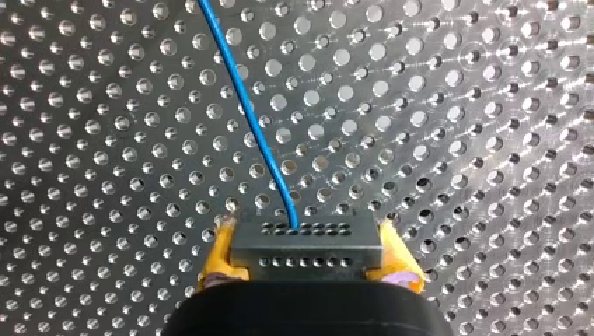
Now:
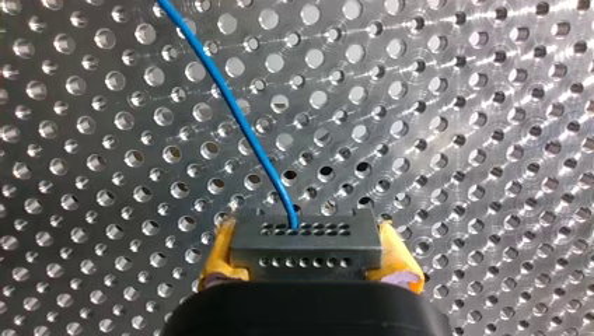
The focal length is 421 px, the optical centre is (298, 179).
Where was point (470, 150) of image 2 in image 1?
[524, 167]
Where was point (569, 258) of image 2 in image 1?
out of view
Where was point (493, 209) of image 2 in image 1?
[548, 222]
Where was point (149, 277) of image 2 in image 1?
hidden
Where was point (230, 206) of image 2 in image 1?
hidden
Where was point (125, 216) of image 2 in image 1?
hidden
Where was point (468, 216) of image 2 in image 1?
[524, 228]
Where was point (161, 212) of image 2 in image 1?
hidden
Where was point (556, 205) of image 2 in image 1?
out of view
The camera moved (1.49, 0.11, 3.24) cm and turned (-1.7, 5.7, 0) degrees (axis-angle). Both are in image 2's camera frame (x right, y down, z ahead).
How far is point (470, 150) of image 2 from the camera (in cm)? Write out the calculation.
In image 1: (524, 167)
Lens distortion: small
Corrected for the turn = (524, 167) rotated by (1.7, -5.7, 0) degrees = (473, 155)
Disparity in y = 155 − 150 = 5 px, too small to triangulate
Depth by eye ≈ 22.5 cm
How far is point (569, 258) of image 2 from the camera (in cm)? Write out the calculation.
In image 1: out of view, so can't triangulate
Depth by eye ≈ 24.6 cm
